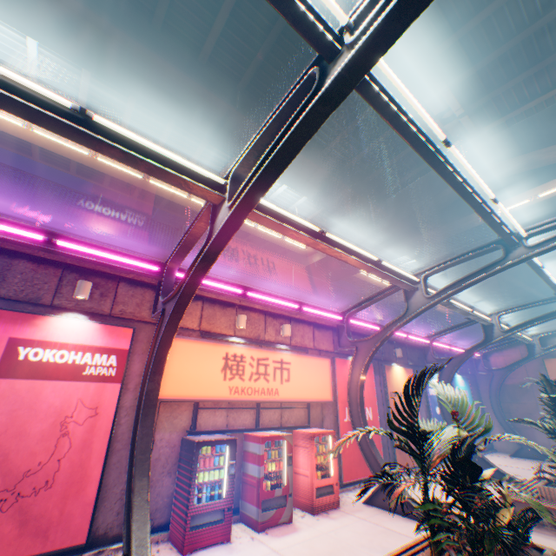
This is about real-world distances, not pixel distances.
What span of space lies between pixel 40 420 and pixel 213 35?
12.9 m

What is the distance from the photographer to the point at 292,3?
115 inches

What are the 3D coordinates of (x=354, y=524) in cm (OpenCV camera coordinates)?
(197, 640, 722)

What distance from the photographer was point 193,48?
10883 millimetres

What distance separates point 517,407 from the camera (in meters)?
18.2

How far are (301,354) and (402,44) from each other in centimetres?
2740

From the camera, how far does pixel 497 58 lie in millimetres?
11164

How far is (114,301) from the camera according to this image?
724 centimetres

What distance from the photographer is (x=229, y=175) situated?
209 inches

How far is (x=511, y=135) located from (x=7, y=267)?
19.7 meters

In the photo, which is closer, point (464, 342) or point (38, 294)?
point (38, 294)

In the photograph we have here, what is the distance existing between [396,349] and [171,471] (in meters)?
11.6

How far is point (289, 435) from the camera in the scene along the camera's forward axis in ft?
26.3

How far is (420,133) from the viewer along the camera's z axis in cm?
463

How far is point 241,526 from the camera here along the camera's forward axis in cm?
696

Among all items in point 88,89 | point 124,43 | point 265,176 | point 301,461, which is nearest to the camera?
point 265,176

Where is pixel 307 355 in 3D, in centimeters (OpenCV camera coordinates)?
(109, 292, 1043)

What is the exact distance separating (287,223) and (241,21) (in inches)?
363

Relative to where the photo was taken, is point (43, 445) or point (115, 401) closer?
point (43, 445)

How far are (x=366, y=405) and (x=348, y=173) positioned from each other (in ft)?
40.3

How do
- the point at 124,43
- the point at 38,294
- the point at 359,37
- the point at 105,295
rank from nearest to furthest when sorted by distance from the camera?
the point at 359,37, the point at 38,294, the point at 105,295, the point at 124,43

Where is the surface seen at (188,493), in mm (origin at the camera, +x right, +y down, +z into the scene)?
(-1954, 4738, 6102)
